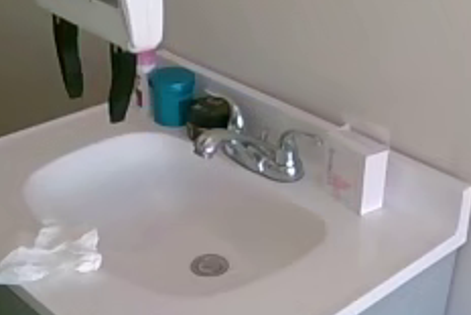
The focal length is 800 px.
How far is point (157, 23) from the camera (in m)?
0.821
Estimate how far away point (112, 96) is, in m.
0.884
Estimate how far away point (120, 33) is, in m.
0.823
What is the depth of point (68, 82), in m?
0.939
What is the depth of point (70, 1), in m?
0.867
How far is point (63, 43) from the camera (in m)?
0.917
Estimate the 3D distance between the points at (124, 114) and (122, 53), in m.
0.079
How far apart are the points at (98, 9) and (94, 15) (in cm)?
1.1
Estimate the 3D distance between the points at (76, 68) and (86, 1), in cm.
11.0
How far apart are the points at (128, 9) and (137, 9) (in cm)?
0.8
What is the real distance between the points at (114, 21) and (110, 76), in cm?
6.9
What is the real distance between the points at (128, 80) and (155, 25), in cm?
8.5
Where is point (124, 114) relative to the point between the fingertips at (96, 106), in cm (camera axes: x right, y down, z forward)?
3.8, 1.4, -2.5
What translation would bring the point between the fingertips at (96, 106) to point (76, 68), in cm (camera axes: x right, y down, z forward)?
-2.5, -4.6, 0.4
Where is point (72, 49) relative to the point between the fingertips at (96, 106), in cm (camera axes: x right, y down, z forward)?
-2.6, -6.4, -1.0
